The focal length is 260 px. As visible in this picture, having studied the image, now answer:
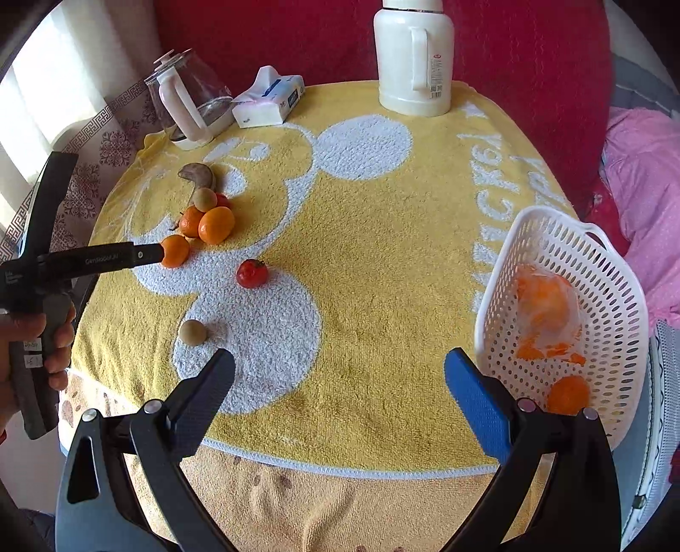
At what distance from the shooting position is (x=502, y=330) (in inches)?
7.07

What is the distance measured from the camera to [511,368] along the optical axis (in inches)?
6.61

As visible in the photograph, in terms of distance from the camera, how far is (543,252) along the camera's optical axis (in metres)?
0.174

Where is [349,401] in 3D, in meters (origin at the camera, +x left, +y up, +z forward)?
(-0.009, -0.094, 0.184)

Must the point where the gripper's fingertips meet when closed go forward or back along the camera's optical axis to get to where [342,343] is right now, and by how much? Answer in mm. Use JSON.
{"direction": "forward", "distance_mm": 76}

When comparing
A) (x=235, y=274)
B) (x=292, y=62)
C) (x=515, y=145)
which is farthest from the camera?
(x=292, y=62)

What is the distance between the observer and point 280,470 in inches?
6.37

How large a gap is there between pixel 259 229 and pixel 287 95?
0.910ft

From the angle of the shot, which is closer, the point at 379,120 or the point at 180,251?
the point at 180,251

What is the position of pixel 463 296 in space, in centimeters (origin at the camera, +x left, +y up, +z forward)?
(-11.0, -1.5, 20.7)

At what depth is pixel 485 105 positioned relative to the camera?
349mm

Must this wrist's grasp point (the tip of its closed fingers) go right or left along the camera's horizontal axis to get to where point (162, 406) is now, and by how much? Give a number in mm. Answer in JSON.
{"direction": "left", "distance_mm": 58}

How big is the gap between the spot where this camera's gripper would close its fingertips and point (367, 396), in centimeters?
8.0

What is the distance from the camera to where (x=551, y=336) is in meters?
0.139

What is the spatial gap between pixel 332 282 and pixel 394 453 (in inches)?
6.01

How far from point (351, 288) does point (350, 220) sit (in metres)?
0.076

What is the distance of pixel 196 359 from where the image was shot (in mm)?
215

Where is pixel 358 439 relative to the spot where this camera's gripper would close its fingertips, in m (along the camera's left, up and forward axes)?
(-0.014, -0.081, 0.035)

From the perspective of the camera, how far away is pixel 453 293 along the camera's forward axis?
21.1cm

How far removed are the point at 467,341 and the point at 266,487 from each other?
20.3 centimetres

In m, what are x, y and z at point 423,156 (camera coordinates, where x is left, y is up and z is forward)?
(-0.110, 0.156, 0.293)

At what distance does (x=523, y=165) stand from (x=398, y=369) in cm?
32.0

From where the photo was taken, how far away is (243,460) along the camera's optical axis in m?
0.169

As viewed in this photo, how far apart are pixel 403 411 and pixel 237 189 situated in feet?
1.044

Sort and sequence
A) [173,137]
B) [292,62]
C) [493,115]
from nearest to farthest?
[493,115] < [173,137] < [292,62]
